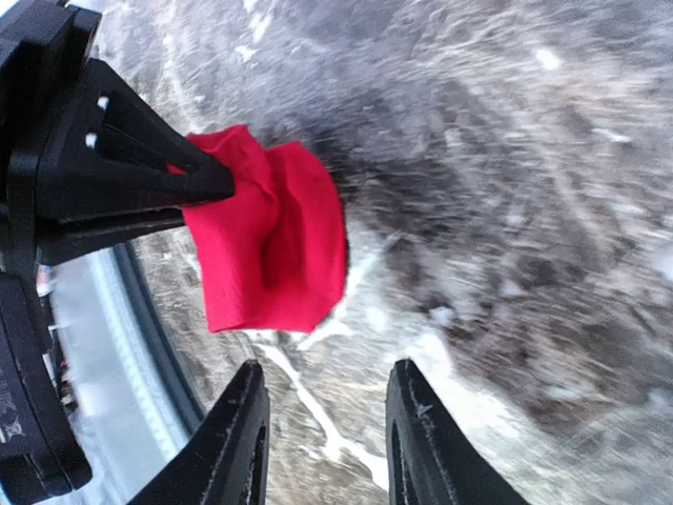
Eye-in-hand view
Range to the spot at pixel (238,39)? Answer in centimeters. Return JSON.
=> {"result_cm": 17}
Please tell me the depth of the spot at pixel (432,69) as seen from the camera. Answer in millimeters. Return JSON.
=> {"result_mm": 107}
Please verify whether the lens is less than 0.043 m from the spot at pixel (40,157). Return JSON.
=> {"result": false}
